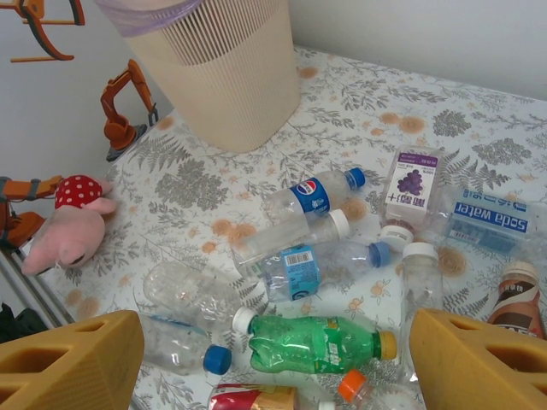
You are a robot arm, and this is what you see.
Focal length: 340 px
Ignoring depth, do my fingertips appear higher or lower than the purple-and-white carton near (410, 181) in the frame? Lower.
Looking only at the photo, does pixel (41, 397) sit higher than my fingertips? No.
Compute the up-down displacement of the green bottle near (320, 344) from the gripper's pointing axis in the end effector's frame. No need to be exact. Down 22 cm.
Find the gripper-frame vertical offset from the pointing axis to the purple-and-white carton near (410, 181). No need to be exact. Down 10 cm.
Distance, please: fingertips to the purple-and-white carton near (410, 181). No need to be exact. 42 cm.
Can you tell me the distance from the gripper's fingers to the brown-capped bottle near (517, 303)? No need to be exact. 36 cm.
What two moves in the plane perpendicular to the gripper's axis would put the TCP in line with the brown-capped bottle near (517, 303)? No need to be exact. Right 25 cm; down 17 cm.
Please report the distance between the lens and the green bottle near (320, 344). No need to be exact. 36 cm.
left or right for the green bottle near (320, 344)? Right.
